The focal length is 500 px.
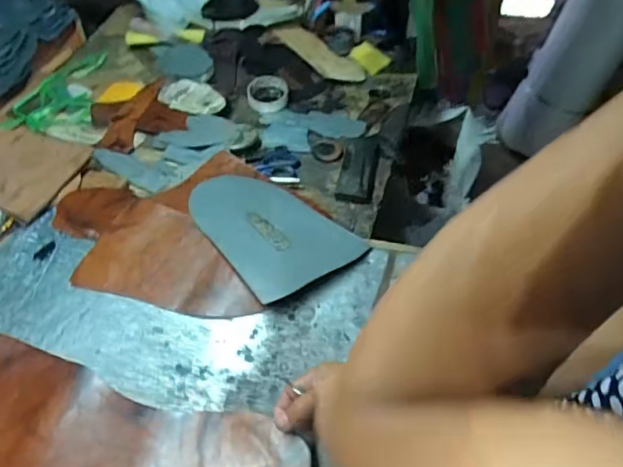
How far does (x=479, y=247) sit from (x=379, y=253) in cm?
48.2

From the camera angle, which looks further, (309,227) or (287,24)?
(287,24)

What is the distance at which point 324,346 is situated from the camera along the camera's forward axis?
59.0 centimetres

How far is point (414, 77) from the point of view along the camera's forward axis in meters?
1.125

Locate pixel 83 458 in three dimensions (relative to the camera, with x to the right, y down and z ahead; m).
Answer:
(-0.238, 0.235, 0.507)

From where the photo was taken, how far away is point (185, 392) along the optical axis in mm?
562

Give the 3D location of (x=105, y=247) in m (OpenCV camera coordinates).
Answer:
(-0.302, 0.020, 0.715)

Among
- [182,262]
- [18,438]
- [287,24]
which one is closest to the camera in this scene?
[18,438]

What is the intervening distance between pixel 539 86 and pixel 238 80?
1.505 meters

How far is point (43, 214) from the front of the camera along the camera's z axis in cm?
77.9

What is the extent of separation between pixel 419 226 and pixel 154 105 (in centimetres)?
65.6

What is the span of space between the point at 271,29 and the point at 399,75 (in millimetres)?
306

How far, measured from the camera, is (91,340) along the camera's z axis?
61.3cm

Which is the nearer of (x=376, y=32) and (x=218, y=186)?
(x=218, y=186)

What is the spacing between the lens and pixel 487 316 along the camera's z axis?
0.611ft

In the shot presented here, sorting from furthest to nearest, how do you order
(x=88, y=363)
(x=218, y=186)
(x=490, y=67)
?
(x=490, y=67)
(x=218, y=186)
(x=88, y=363)

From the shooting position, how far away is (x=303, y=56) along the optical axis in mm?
1099

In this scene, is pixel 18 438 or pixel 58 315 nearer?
pixel 18 438

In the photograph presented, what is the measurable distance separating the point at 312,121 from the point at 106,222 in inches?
17.89

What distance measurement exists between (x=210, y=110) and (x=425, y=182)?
542 mm

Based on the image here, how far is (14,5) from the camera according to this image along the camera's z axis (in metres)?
1.086

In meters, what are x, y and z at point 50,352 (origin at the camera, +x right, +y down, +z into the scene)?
(-0.328, 0.149, 0.608)

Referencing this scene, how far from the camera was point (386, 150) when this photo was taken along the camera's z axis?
0.897 metres
